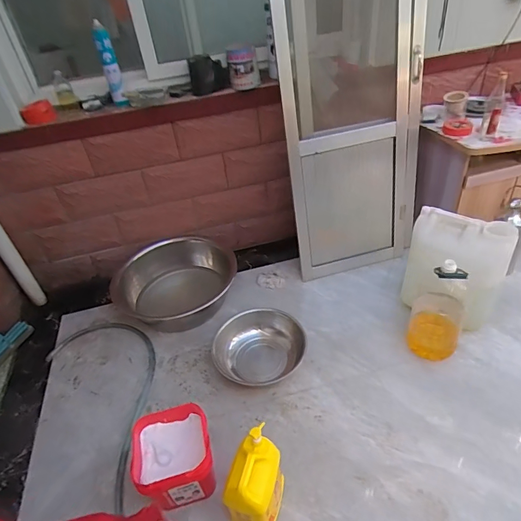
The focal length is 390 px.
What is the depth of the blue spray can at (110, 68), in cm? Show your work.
Edges: (95, 18), (123, 106)
Physical size ~ 38.5 cm
Apparent size = sqrt((123 - 95)**2 + (106 - 18)**2) = 92 px
Distance = focal length * physical size / apparent size = 390 * 38.5 / 92 = 163.2 cm
